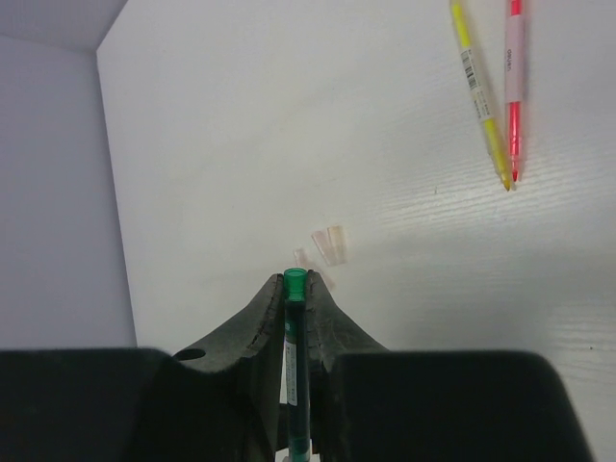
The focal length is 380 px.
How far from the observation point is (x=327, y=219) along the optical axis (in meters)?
0.338

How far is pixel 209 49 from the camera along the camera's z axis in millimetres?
450

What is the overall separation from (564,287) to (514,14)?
15.7 cm

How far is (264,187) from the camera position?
1.304 ft

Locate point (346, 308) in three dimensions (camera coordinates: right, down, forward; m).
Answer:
(0.032, 0.065, 0.329)

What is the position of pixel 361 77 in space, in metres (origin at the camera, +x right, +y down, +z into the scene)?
(0.041, -0.123, 0.297)

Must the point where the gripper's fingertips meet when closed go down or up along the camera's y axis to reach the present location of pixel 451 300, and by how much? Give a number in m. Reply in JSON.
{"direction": "down", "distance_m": 0.027}

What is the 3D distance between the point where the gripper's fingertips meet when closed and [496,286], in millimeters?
152

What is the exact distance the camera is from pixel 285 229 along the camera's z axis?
14.93 inches

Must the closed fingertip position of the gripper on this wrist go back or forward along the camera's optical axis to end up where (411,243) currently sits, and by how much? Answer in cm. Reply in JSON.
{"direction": "forward", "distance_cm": 13.0}

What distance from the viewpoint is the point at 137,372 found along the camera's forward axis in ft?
0.108

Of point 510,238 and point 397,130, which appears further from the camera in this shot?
point 397,130

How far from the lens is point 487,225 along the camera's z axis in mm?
238

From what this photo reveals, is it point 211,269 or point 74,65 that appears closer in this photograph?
point 211,269

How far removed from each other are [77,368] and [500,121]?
0.813 feet

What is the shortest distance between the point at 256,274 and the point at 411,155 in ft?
0.731

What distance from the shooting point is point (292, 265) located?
1.235 feet

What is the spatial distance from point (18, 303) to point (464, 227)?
0.702m

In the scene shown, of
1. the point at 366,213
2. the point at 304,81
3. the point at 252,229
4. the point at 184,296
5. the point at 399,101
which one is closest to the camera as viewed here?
the point at 399,101

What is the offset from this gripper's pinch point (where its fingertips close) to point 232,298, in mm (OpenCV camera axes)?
(-88, 60, 312)

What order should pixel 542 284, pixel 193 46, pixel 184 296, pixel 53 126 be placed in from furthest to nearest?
pixel 53 126 → pixel 184 296 → pixel 193 46 → pixel 542 284

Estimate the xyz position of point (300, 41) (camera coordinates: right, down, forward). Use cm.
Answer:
(-0.8, -17.3, 34.2)

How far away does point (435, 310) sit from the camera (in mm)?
270

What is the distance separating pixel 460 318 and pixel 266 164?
237 millimetres

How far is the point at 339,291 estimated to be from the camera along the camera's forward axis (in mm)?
334

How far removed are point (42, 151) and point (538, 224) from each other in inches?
30.49

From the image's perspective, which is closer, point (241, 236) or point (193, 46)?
point (241, 236)
